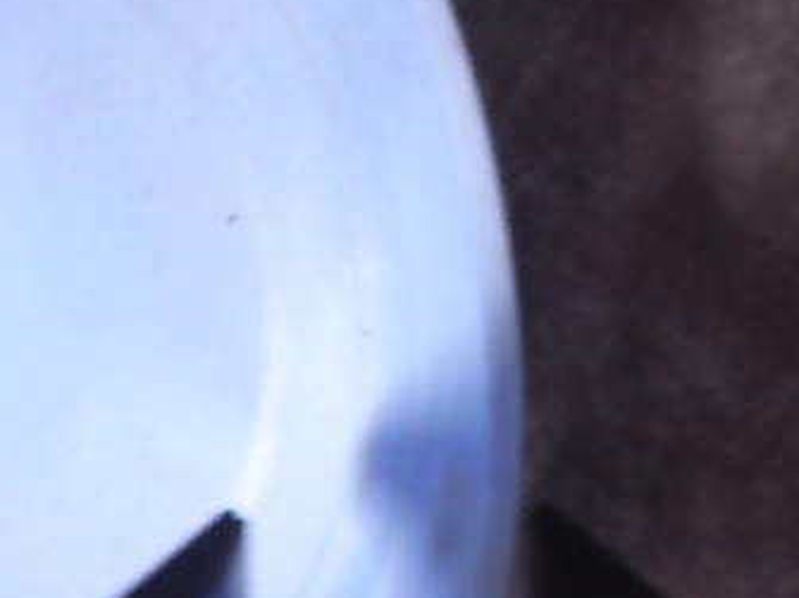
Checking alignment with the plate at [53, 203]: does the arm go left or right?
left
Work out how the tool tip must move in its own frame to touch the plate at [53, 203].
4.8 cm left, 2.7 cm up, 4.5 cm forward.
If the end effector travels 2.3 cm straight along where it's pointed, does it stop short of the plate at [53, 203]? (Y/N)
Y.
